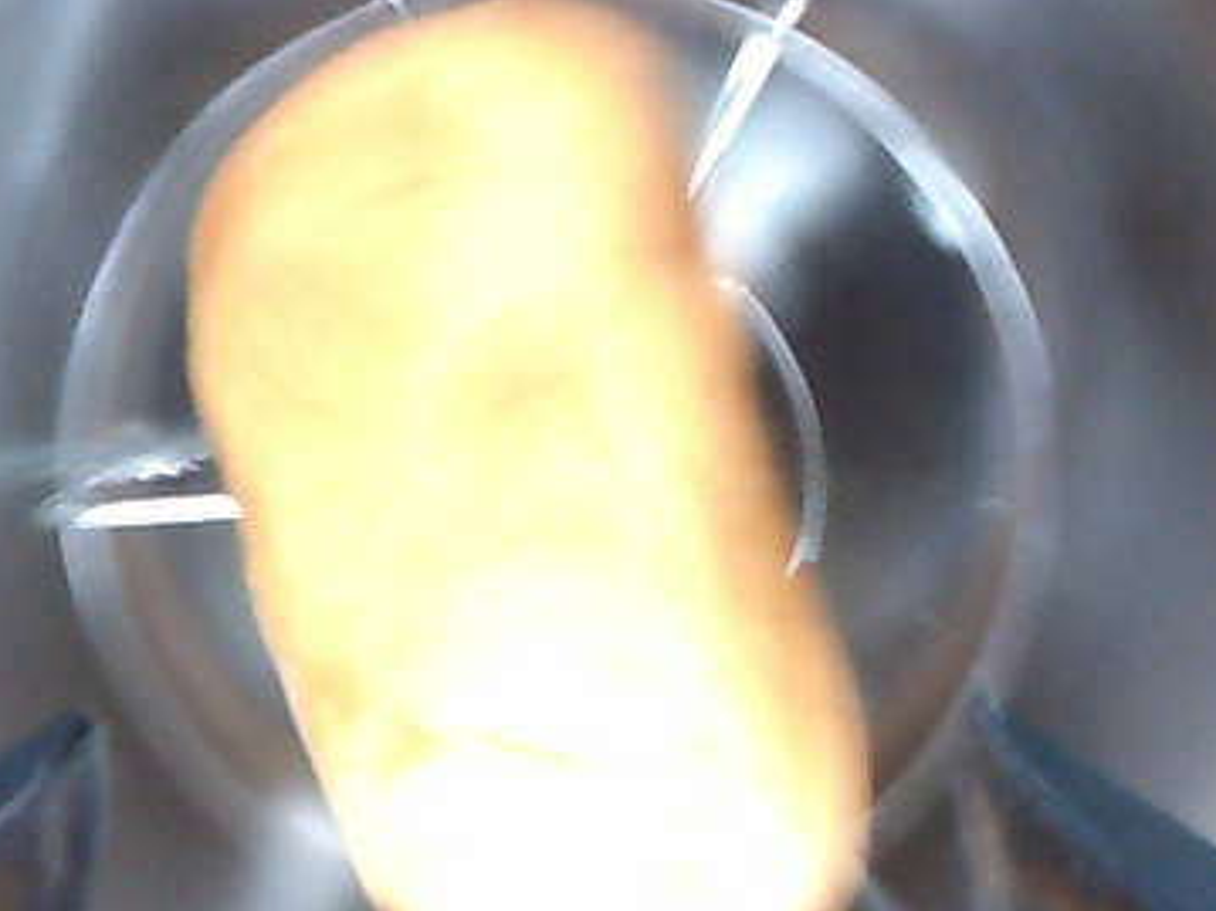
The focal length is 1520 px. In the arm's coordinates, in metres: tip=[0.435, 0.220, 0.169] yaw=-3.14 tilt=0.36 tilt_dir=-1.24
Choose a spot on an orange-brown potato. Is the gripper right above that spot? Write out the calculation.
Orange-brown potato: at (509, 496)
Spot straight below the gripper: (547, 745)
Gap right in the picture ~ -0.003 m
Gap up in the picture ~ 0.021 m
Picture right, in the arm's axes = (cos(yaw), sin(yaw)) = (cos(-3.14), sin(-3.14)) = (-1.000, -0.002)
Picture up, in the arm's axes = (-sin(yaw), cos(yaw)) = (0.002, -1.000)
Move = gap right * picture right + gap up * picture up = -0.003 * (-1.000, -0.002) + 0.021 * (0.002, -1.000) = (0.003, -0.021) m
Target = tip + move = (0.435, 0.220) + (0.003, -0.021) = (0.438, 0.199) m
Distance to move = sqrt(0.003**2 + (-0.021)**2) = 0.021 m
Lined up (within 0.02 m)? 0.021 >= 0.02, so no
